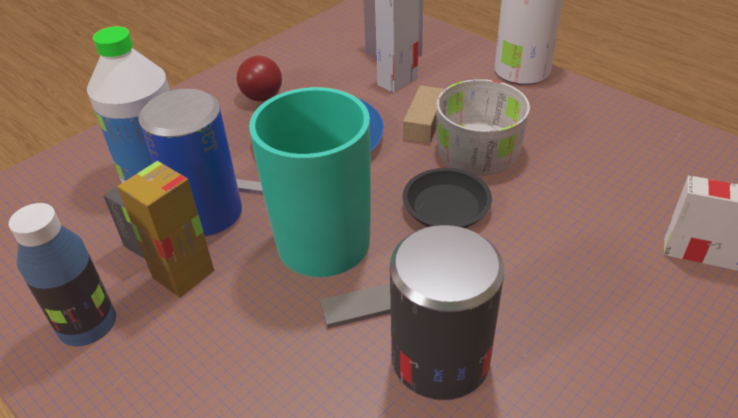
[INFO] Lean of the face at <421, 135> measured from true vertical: 0°
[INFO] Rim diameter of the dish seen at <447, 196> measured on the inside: 74 millimetres
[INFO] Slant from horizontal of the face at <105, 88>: 55°
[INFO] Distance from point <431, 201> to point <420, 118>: 106 millimetres
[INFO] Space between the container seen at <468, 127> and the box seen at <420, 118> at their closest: 6 millimetres
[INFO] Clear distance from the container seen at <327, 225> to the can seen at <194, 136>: 40 millimetres
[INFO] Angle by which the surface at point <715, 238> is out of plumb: 0°
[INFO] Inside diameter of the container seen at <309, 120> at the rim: 83 millimetres
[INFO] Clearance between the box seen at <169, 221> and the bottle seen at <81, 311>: 40 millimetres
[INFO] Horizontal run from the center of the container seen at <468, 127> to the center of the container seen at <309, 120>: 200 millimetres
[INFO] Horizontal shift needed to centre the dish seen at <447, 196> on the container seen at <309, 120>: 122 millimetres
